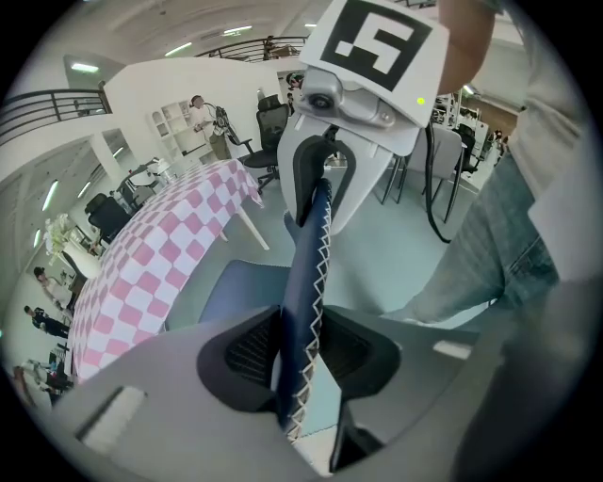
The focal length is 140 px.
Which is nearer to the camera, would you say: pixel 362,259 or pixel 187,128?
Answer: It's pixel 362,259.
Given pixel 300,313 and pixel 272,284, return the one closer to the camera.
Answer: That's pixel 300,313.
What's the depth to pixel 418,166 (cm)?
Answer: Pixel 418,166 sits about 86.4 centimeters away.
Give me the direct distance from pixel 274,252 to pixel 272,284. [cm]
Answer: Somewhere around 62.2 centimeters.
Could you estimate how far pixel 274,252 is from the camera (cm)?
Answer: Looks like 116.7 centimeters.
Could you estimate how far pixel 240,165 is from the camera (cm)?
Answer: Roughly 70.5 centimeters.
